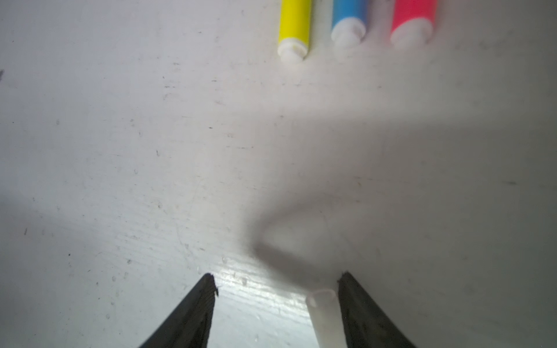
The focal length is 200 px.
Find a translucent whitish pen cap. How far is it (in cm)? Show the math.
Position in the image: (349, 30)
Endpoints: (331, 35), (365, 28)
Span in the image = sqrt((365 - 331)**2 + (35 - 28)**2) = 35 px
Physical span ~ 1.5 cm
Depth = focal length * physical span / span in the image = 200 * 1.5 / 35 = 8.6 cm
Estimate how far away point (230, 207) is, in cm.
11.7
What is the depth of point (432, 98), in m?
0.09
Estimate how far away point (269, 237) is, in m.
0.11
